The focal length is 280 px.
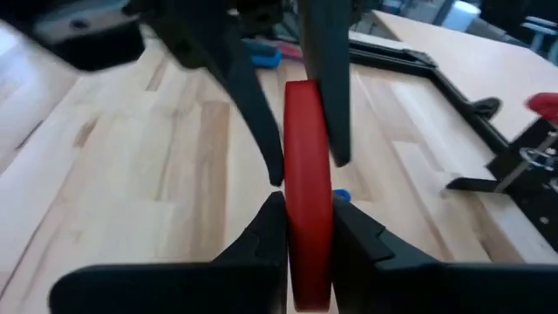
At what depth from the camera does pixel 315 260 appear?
0.080 meters

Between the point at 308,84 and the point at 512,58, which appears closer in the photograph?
the point at 308,84

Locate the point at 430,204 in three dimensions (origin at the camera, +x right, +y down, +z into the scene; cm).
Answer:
(16.9, 5.4, 32.3)

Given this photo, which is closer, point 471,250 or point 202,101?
point 471,250

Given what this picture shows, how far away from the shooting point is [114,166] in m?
0.257

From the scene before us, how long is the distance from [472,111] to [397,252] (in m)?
0.534

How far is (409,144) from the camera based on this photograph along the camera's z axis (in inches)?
15.78

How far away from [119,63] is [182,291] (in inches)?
5.42

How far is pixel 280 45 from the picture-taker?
0.510 meters

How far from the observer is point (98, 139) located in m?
0.275

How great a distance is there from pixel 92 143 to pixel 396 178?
332 mm

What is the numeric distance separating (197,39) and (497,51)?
1.234m

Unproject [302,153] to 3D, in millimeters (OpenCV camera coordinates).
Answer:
(6, -1, 82)

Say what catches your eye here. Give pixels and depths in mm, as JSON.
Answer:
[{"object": "red-handled screwdriver", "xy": [307, 228], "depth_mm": 80}]

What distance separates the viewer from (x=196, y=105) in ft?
1.146

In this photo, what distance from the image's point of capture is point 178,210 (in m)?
0.241

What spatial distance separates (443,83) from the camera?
561 mm

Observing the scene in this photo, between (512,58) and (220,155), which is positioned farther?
(512,58)
